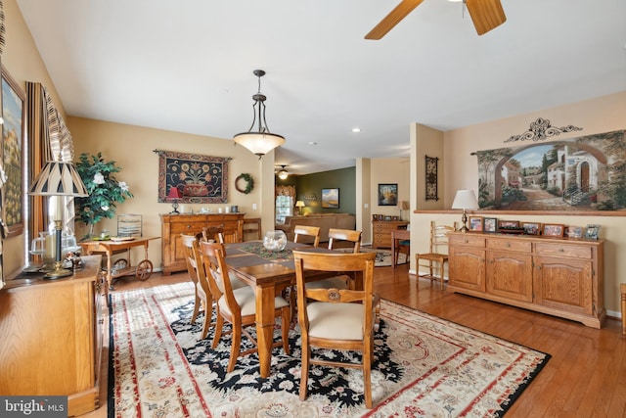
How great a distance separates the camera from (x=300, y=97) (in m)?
3.64

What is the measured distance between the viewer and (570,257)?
2934mm

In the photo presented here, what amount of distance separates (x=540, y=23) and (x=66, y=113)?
587 cm

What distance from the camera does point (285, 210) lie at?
12234 millimetres

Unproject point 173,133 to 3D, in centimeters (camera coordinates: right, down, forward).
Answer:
(-260, -140, 518)

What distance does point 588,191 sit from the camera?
3.66m

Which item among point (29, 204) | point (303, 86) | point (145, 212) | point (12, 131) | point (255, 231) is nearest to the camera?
point (12, 131)

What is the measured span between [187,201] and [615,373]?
5.78 meters

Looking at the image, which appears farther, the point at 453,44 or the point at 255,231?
the point at 255,231

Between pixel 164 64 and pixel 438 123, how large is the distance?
4.12 metres

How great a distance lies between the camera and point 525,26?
221 cm

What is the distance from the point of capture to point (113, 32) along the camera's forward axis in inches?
89.9

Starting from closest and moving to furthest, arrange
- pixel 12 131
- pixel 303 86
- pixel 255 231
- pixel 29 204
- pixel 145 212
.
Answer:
pixel 12 131 < pixel 29 204 < pixel 303 86 < pixel 145 212 < pixel 255 231

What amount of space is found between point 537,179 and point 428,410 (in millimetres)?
3912

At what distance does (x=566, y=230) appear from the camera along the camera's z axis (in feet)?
10.9

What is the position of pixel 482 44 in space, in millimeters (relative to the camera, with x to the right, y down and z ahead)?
(1491, -1443, 2441)

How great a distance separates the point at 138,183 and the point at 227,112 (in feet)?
7.12

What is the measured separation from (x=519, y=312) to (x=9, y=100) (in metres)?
4.94

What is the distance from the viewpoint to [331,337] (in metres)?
1.68

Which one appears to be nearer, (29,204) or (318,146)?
(29,204)

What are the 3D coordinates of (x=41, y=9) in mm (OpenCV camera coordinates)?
(-1993, -1465, 2041)

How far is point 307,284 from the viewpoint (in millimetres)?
2664

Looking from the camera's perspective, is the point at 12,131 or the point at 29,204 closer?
the point at 12,131
